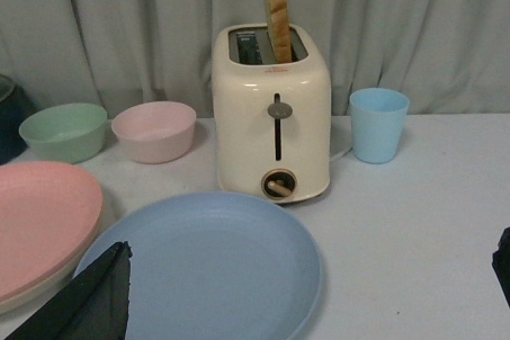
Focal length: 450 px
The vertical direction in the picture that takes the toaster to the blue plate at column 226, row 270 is down.
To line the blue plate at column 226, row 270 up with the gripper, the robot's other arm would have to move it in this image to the right.
